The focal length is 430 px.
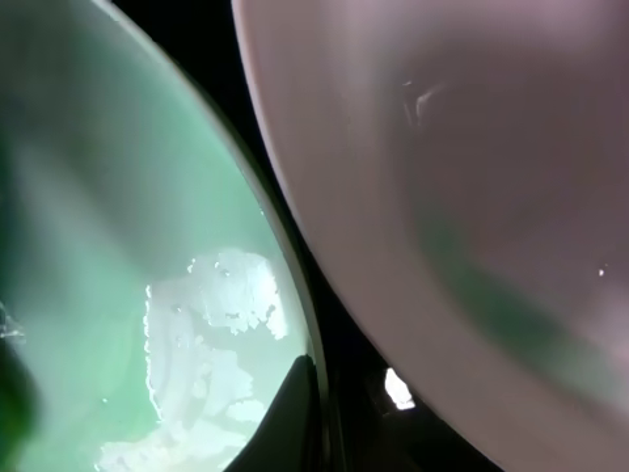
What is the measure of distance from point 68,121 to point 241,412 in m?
0.09

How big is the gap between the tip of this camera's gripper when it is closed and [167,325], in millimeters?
45

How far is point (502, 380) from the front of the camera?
0.08m

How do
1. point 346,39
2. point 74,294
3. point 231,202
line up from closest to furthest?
point 346,39
point 231,202
point 74,294

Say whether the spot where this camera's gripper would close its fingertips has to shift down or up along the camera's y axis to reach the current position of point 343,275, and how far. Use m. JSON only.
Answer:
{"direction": "up", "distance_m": 0.027}

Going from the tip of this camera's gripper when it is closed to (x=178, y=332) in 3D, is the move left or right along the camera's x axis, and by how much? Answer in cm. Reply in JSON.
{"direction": "left", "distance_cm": 3.6}

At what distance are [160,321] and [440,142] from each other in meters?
0.09

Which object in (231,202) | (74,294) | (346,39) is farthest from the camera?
(74,294)

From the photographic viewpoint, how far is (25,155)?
0.11 meters

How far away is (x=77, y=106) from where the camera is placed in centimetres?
10.0

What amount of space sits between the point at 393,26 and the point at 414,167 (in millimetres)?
24

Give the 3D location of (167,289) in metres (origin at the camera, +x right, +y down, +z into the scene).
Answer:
(-0.038, 0.014, 0.111)

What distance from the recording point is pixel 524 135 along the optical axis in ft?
0.24

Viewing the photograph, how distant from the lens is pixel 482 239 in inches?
3.16

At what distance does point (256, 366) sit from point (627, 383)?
79 millimetres

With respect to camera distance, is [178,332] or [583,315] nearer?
[583,315]

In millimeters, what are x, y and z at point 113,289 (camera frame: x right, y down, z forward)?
(-55, 14, 116)

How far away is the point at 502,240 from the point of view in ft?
0.26

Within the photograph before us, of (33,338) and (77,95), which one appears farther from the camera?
(33,338)

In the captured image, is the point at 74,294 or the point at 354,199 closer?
the point at 354,199

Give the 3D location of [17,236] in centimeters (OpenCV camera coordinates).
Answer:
(-8.2, 0.0, 11.7)

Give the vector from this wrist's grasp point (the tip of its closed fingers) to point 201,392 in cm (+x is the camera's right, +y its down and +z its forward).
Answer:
(-3.1, 0.8, 2.1)

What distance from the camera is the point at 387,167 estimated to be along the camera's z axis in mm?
78

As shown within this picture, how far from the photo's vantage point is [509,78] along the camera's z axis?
0.07 metres

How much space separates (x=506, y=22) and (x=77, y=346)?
13.3 centimetres

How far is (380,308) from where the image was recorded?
0.263 feet
